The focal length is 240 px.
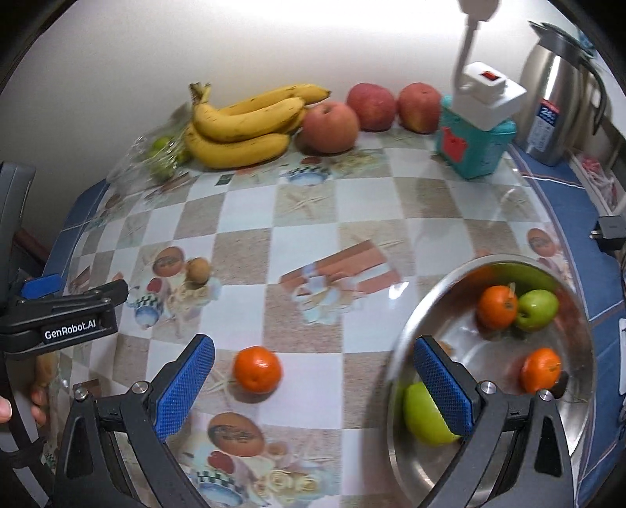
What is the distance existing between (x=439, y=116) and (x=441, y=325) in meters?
0.283

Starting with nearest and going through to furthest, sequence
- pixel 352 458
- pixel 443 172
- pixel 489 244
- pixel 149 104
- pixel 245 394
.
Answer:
pixel 352 458 → pixel 245 394 → pixel 489 244 → pixel 443 172 → pixel 149 104

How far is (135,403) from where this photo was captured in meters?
0.053

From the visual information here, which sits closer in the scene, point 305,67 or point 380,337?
point 380,337

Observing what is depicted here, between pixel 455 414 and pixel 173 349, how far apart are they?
0.768ft

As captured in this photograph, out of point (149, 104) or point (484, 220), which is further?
point (149, 104)

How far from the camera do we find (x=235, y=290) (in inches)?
8.59

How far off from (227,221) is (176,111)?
312 mm

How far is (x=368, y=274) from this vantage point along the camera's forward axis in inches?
8.01

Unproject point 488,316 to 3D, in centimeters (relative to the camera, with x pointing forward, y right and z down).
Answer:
(15.0, 14.0, 3.8)

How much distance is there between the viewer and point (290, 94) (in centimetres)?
26.8

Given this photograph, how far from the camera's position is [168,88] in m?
0.290

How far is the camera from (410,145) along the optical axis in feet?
0.904

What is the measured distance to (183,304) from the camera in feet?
0.721

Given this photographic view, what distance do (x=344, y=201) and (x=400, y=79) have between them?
0.877ft

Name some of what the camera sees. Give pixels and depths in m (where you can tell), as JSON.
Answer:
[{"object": "steel thermos", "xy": [560, 102]}, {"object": "teal box", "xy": [473, 145], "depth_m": 0.192}, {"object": "loose orange", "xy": [257, 369], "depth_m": 0.152}, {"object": "steel bowl", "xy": [481, 352], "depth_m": 0.155}, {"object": "white plug adapter", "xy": [489, 94]}]

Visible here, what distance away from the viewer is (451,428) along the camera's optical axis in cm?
6.1

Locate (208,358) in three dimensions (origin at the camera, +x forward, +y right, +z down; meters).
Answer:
(0.101, -0.049, 0.043)
